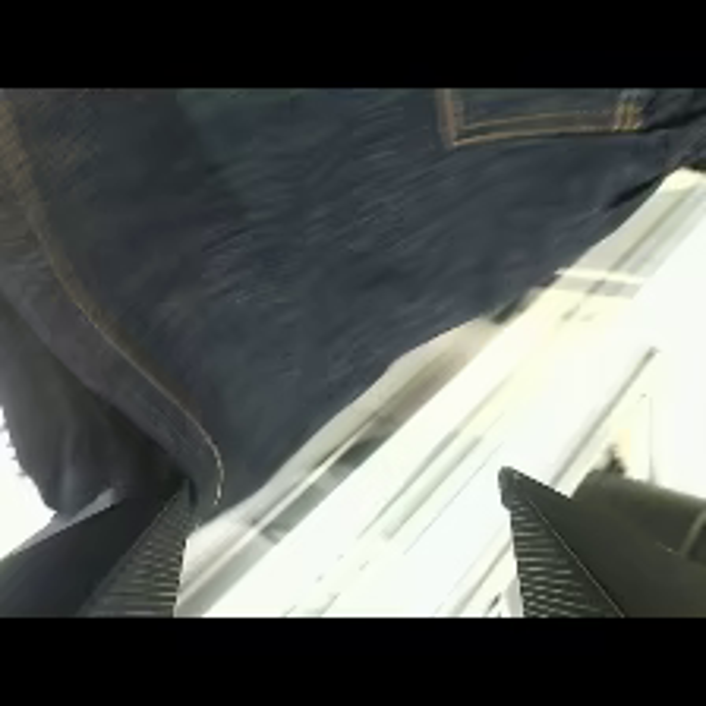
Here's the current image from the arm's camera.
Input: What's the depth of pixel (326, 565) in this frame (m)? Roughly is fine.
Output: Roughly 0.30 m.
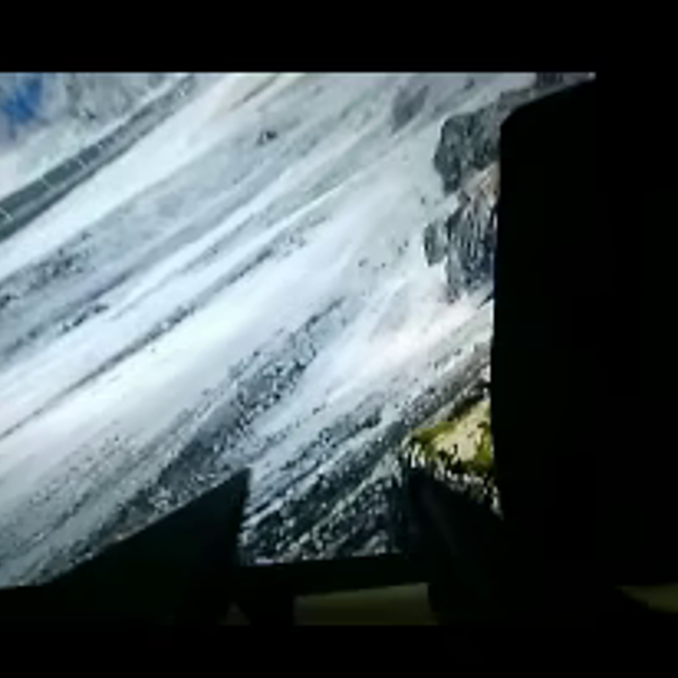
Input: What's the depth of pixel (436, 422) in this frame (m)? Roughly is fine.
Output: Roughly 0.38 m.
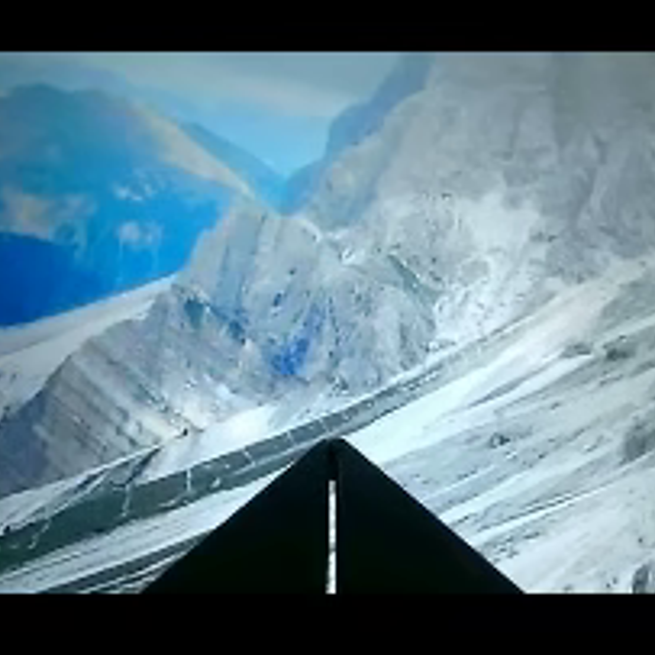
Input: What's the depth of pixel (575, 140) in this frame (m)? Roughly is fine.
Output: Roughly 0.39 m.
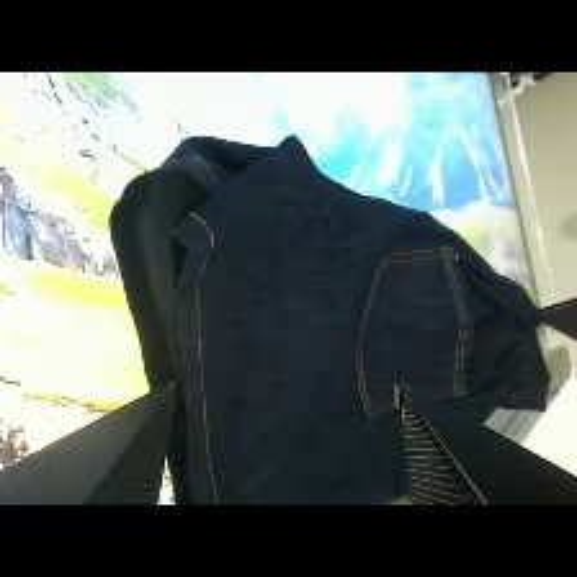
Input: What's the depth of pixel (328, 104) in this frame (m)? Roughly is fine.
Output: Roughly 0.52 m.
